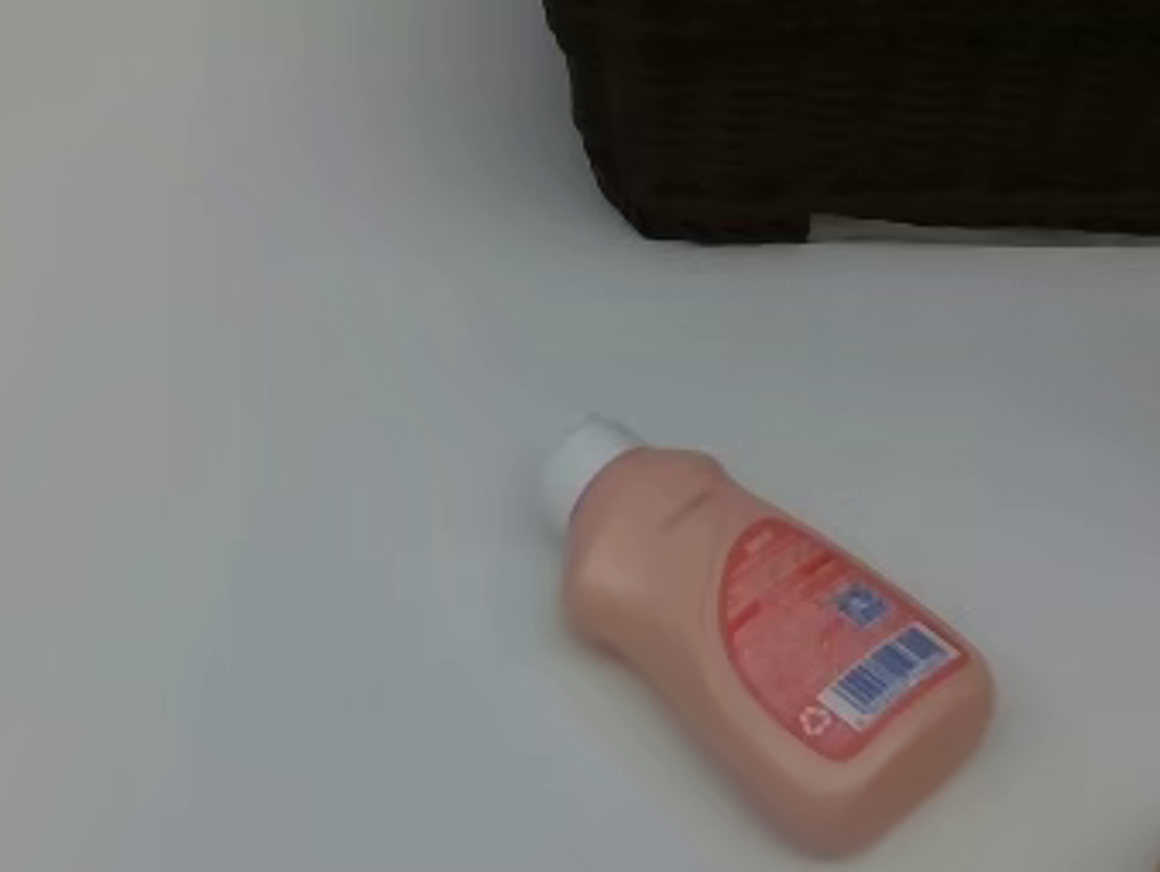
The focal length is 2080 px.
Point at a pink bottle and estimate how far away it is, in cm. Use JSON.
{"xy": [804, 674], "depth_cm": 41.1}
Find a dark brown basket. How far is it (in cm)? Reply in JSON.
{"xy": [983, 32], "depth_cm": 46.7}
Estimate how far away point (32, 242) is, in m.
0.532
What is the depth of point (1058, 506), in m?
0.479
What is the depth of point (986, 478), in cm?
48.4
